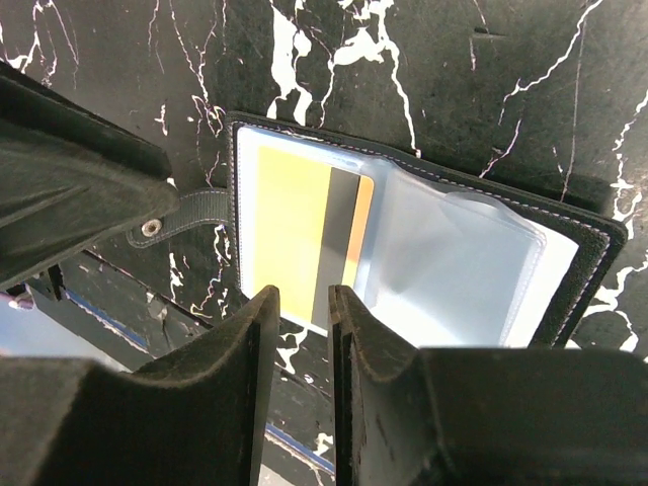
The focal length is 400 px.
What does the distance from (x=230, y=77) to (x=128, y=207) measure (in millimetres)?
71

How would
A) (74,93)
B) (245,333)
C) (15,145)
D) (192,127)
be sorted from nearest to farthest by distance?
(245,333) → (15,145) → (192,127) → (74,93)

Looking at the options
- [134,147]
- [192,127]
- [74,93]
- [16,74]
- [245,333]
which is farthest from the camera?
[74,93]

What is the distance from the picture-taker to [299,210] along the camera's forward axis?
0.175 metres

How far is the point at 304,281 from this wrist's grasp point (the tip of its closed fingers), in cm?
4.4

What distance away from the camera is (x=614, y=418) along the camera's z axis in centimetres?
3.1

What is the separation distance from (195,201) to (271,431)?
0.188m

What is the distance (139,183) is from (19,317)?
438 mm

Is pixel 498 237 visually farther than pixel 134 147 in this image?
No

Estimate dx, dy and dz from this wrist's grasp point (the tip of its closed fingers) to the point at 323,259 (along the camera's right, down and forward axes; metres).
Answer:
(0.008, -0.011, 0.032)

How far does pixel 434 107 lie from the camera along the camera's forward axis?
0.139m

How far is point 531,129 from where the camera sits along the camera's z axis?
5.04 inches

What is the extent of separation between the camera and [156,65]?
0.621 feet

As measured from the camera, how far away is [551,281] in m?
0.133

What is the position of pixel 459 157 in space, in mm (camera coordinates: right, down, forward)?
(48, -32, 143)

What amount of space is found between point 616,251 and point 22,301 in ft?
1.698

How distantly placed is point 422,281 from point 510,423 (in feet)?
0.425

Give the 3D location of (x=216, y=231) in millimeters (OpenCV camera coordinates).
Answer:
(-61, -9, 224)

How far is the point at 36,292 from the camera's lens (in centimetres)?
39.4

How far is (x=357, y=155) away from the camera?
0.153 metres

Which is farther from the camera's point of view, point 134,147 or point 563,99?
point 134,147

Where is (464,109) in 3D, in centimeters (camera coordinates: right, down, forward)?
(4.8, -4.7, 13.5)

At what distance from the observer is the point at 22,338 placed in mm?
496

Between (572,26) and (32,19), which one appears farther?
(32,19)

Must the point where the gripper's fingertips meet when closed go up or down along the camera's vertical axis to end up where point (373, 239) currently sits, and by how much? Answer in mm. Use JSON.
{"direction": "up", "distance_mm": 20}

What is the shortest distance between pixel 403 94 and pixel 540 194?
0.059 m

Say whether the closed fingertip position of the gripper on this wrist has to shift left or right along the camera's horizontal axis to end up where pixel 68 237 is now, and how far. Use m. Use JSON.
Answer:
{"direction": "left", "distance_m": 0.089}
